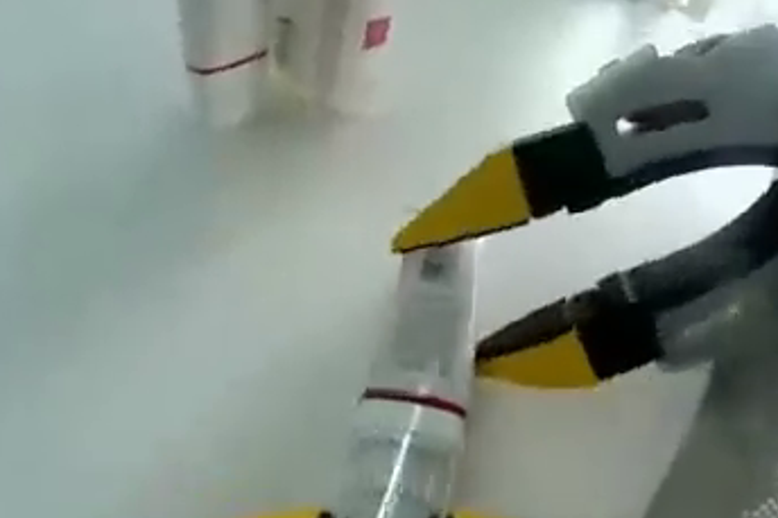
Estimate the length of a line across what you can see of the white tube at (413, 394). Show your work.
Physical size ≈ 2.7 cm
Edge pixels: (366, 388), (467, 401)
Size in the image = √((467 − 366)² + (401 − 388)²) = 102 px
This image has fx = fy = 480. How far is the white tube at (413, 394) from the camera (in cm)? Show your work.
Depth = focal length × physical size ÷ size in the image = 480 × 2.7 ÷ 102 = 12.7 cm
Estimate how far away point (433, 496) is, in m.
0.113
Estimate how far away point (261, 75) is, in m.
0.211
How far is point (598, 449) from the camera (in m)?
0.161
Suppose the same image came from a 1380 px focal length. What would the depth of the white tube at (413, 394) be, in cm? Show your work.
Depth = focal length × physical size ÷ size in the image = 1380 × 2.7 ÷ 102 = 36.5 cm
